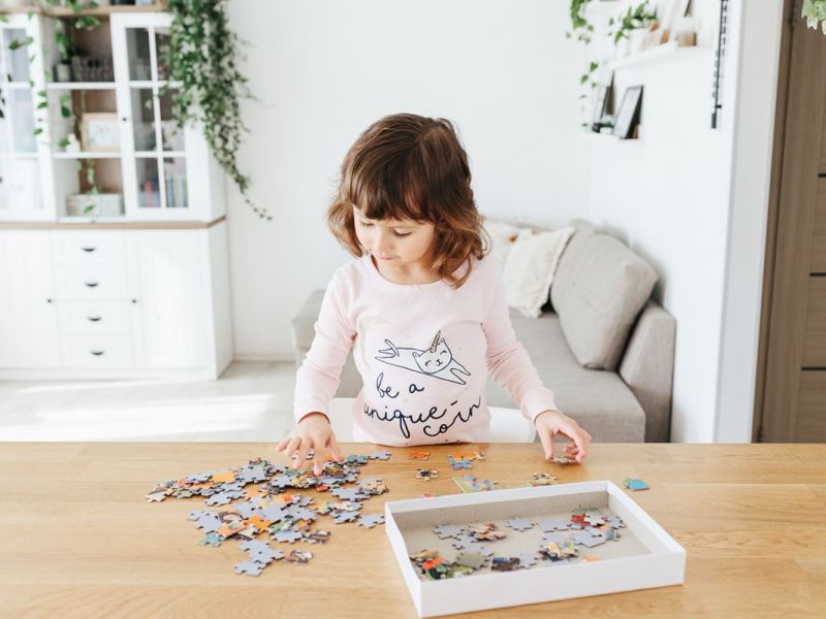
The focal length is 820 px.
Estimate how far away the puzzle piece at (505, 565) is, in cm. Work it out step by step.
Opposite edges: (490, 563), (519, 565)
Actual span ≈ 3.4 cm
Span in pixels = √((519 - 490)² + (565 - 563)²) = 29 px
Depth = focal length × actual span / span in pixels = 820 × 3.4 / 29 = 96.1 cm
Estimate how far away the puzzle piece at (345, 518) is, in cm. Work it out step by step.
Opposite edges: (333, 518), (360, 517)
Actual span ≈ 3.6 cm
Span in pixels = √((360 - 333)² + (518 - 517)²) = 27 px
Depth = focal length × actual span / span in pixels = 820 × 3.6 / 27 = 109.3 cm
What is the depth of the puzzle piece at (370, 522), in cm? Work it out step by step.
Opposite edges: (356, 523), (384, 520)
Actual span ≈ 3.9 cm
Span in pixels = √((384 - 356)² + (523 - 520)²) = 28 px
Depth = focal length × actual span / span in pixels = 820 × 3.9 / 28 = 114.2 cm
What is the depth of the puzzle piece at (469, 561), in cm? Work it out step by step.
Opposite edges: (457, 555), (485, 565)
Actual span ≈ 3.6 cm
Span in pixels = √((485 - 457)² + (565 - 555)²) = 30 px
Depth = focal length × actual span / span in pixels = 820 × 3.6 / 30 = 98.4 cm
